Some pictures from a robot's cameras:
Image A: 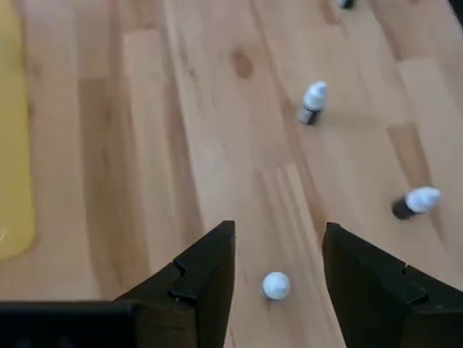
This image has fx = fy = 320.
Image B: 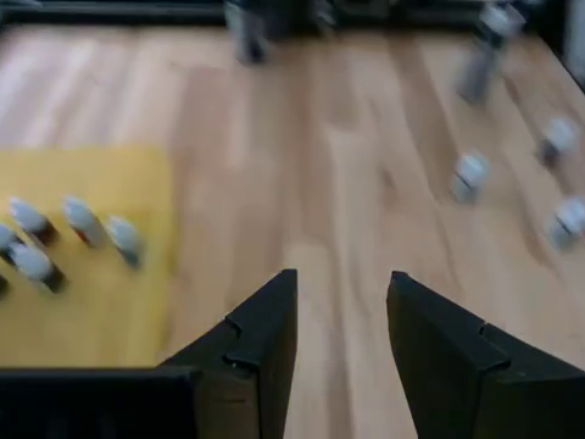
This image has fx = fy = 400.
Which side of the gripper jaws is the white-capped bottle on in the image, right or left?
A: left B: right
A
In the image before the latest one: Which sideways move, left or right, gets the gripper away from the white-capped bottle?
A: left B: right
A
